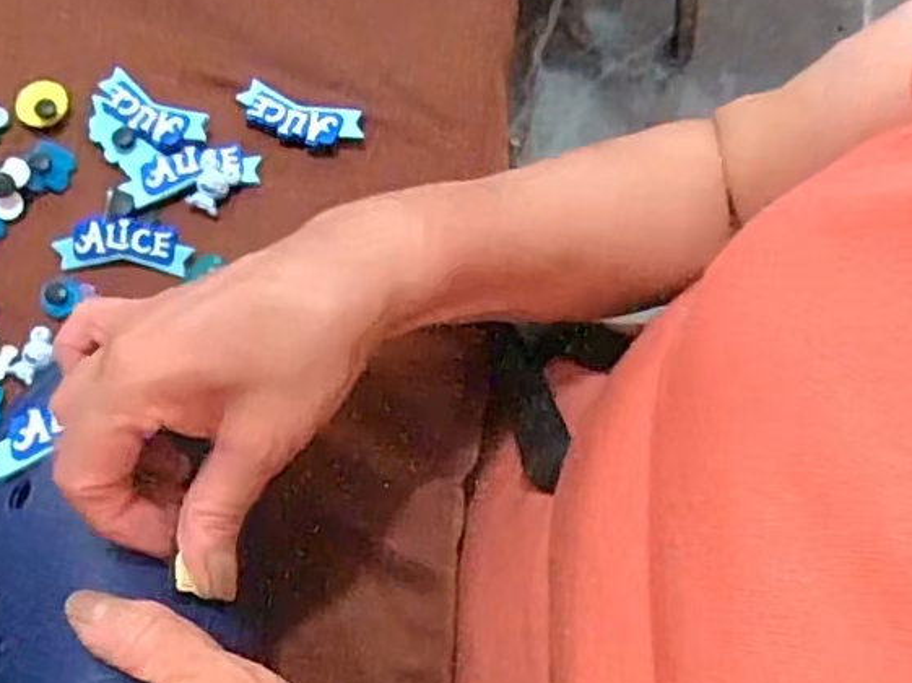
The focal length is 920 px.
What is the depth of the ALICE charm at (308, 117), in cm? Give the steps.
Edge pixels: (236, 99), (364, 138)
Actual size ≈ 6.3 cm
Apparent size = √((364 − 236)² + (138 − 99)²) = 134 px
Distance from the camera = focal length × actual size / apparent size = 920 × 6.3 / 134 = 43.3 cm
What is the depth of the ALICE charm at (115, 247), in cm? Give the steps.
Edge pixels: (52, 242), (195, 252)
Actual size ≈ 6.5 cm
Apparent size = √((195 − 52)² + (252 − 242)²) = 143 px
Distance from the camera = focal length × actual size / apparent size = 920 × 6.5 / 143 = 41.8 cm
